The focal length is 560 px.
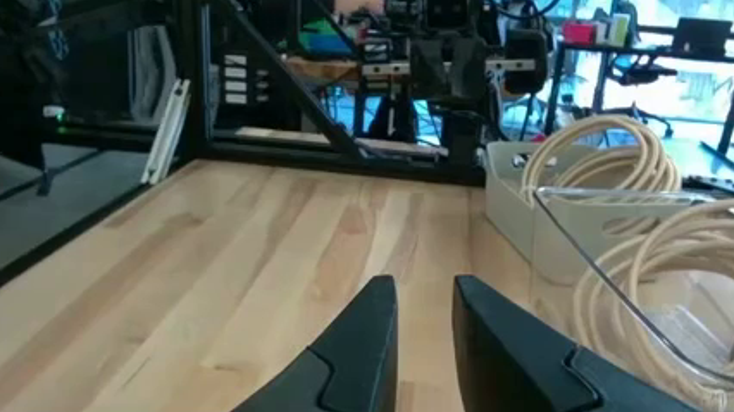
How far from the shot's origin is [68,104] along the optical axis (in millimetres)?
823

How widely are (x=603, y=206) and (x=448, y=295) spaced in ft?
0.480

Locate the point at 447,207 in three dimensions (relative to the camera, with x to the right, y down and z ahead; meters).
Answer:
(0.094, 0.002, 0.653)

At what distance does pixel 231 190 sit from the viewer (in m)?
0.662

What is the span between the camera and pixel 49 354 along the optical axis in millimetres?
367

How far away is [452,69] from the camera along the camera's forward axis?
1.807 feet

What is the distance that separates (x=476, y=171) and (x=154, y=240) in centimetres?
39.9

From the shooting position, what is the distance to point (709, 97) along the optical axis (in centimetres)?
405.1

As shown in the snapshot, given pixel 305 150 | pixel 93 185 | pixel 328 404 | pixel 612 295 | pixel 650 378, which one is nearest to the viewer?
pixel 328 404

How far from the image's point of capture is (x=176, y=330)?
0.399 metres

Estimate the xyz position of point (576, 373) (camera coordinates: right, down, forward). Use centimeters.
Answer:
(2.6, 2.1, 6.9)

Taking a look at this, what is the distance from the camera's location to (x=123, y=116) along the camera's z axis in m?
0.845

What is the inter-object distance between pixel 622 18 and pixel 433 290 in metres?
3.852

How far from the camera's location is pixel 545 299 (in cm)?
46.8

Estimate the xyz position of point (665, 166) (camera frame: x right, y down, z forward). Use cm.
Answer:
(27.3, -3.6, 50.4)

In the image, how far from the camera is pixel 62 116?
0.812m

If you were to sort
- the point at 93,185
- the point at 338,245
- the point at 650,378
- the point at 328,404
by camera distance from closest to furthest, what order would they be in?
the point at 328,404 → the point at 650,378 → the point at 338,245 → the point at 93,185

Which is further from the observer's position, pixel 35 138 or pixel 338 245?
pixel 35 138

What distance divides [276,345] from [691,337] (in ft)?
1.029

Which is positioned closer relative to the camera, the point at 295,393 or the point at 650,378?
the point at 295,393

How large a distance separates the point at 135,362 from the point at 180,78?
453mm

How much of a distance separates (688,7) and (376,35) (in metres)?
4.141

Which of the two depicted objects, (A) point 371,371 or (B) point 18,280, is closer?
(A) point 371,371
